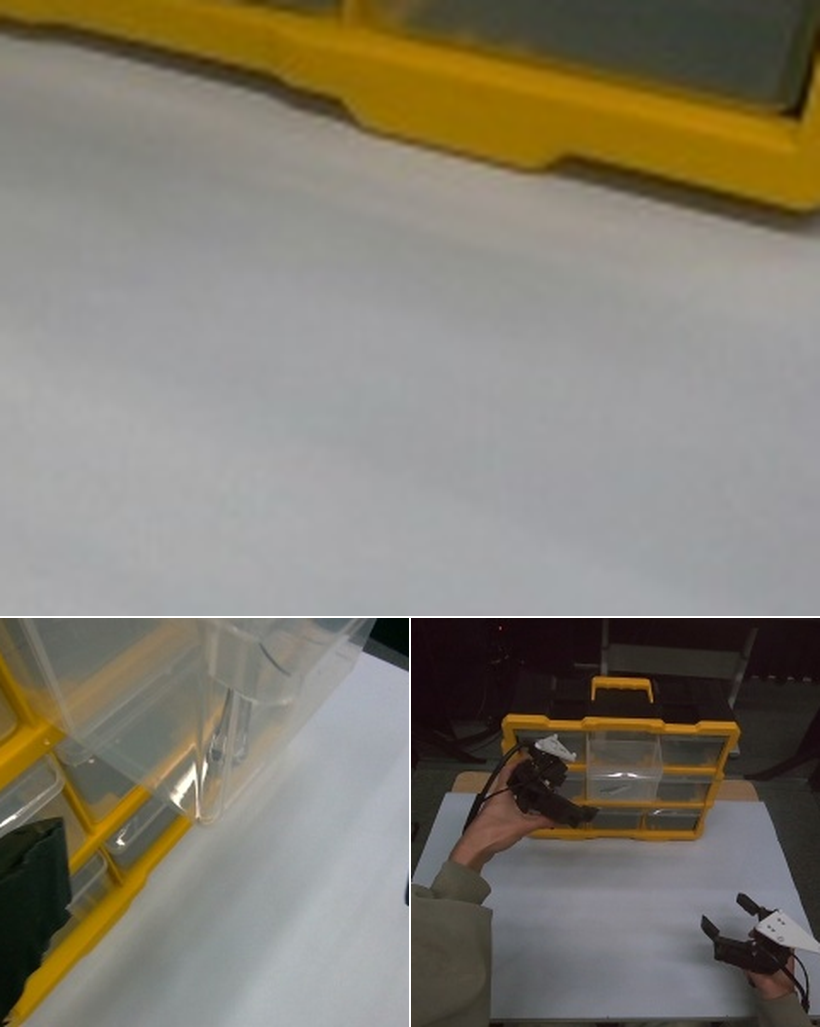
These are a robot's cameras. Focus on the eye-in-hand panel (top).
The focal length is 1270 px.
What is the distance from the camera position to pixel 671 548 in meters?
0.23

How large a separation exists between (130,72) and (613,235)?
0.514 ft

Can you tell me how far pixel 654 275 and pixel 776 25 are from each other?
0.06 meters

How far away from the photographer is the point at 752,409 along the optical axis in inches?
10.38

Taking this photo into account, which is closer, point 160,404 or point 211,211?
point 160,404

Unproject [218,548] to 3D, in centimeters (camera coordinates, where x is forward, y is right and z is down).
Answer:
(22.2, -3.4, 4.2)

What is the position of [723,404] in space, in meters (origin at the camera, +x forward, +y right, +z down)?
(0.265, 0.062, 0.019)

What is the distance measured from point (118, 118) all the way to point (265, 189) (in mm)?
57

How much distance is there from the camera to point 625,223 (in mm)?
319

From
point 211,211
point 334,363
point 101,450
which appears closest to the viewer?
point 101,450

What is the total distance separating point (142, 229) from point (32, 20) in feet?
0.45

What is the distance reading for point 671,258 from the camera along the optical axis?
0.31 metres

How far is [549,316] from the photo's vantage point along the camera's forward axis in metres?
0.28

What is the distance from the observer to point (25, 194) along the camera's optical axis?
314 mm

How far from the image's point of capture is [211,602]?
21.2 centimetres

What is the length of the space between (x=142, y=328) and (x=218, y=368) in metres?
0.02

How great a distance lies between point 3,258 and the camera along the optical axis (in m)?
0.29

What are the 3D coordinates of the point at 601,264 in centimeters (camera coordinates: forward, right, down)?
(30.4, 4.3, -1.1)

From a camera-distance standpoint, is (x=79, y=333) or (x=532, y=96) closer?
(x=79, y=333)

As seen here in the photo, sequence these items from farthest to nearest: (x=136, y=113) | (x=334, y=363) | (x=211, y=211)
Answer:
(x=136, y=113) → (x=211, y=211) → (x=334, y=363)

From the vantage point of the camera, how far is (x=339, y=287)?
0.29 meters

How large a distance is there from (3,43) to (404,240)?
0.17 meters
